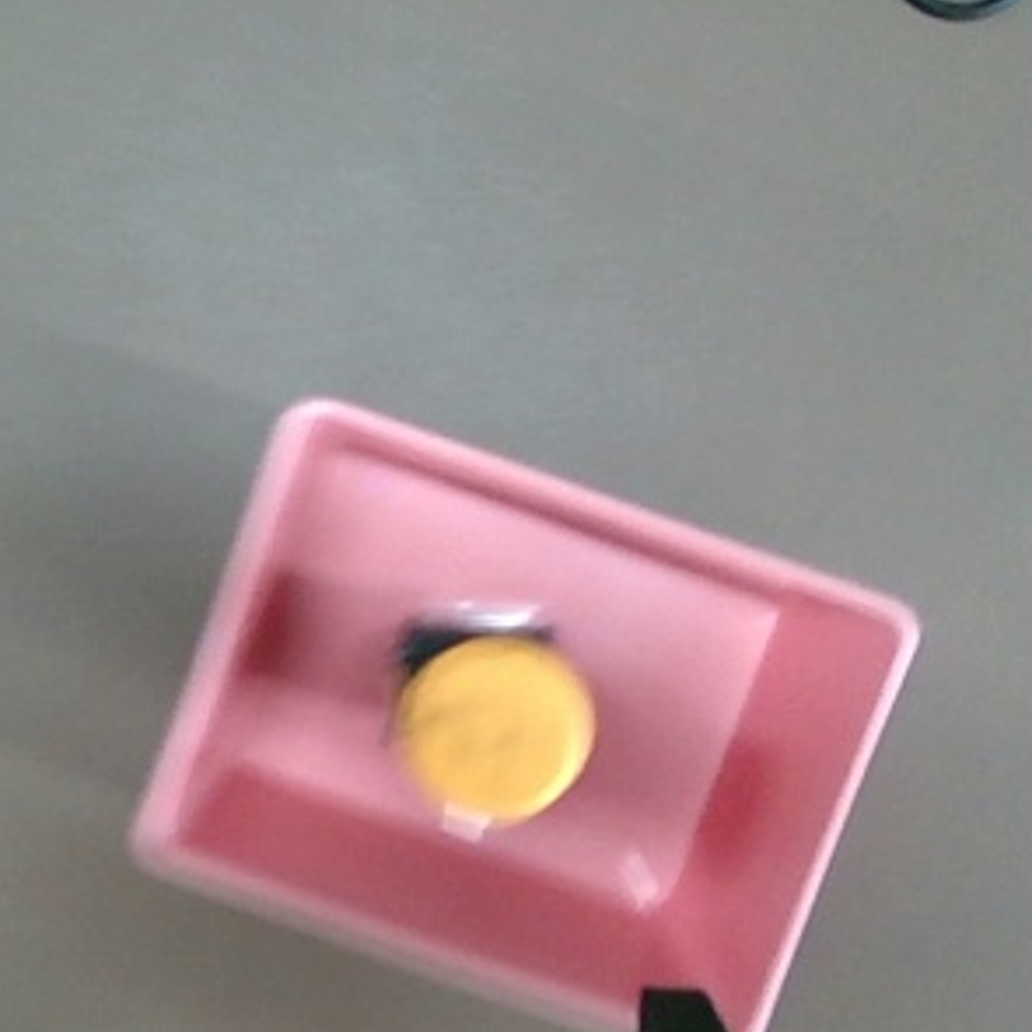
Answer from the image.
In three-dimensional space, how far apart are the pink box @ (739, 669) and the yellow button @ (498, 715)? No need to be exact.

approx. 111mm

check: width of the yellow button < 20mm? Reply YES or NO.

NO

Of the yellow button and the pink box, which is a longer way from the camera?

the pink box

